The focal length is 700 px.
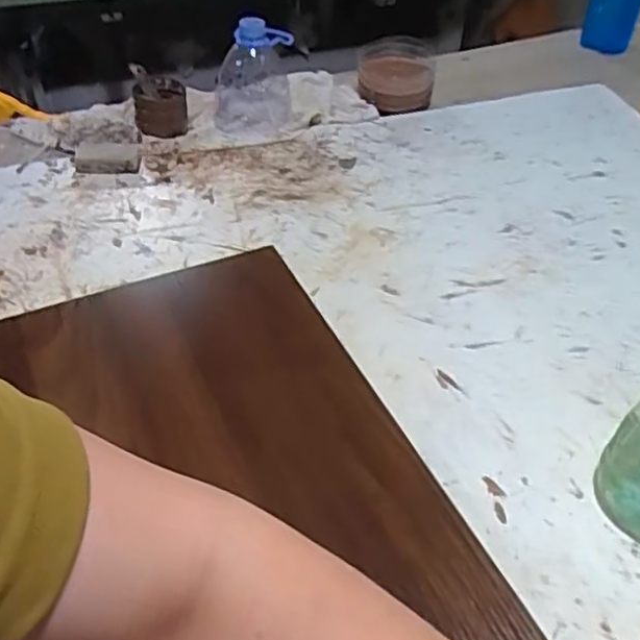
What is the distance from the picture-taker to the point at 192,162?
33.35 inches

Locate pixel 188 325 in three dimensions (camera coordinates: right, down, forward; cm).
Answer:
(-11.8, 0.5, 62.6)

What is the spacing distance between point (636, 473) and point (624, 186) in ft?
1.470

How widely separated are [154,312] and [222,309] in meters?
0.063

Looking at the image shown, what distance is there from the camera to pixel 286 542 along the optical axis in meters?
0.275

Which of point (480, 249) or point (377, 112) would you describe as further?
point (377, 112)

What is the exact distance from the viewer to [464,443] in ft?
1.821

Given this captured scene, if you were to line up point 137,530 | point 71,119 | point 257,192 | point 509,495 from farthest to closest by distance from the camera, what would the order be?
1. point 71,119
2. point 257,192
3. point 509,495
4. point 137,530

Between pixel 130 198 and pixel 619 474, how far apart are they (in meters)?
0.570

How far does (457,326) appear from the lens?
65.4 centimetres

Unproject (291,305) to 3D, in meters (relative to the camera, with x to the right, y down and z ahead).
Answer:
(-0.026, -0.013, 0.644)

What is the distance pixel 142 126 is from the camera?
2.838 ft

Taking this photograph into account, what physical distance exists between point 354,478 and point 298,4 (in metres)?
1.759

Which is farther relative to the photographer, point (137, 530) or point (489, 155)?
point (489, 155)

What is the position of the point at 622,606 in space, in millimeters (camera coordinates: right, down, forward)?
(201, 190, 473)

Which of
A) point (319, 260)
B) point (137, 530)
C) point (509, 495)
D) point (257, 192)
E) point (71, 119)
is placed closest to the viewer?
point (137, 530)

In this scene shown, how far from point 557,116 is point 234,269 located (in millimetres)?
521

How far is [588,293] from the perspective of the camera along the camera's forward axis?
69.1cm

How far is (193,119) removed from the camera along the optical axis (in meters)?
0.927

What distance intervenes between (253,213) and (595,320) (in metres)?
0.373

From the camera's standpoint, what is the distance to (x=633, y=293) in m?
0.696

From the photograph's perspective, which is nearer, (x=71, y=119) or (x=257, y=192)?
(x=257, y=192)

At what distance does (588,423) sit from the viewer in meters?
0.574
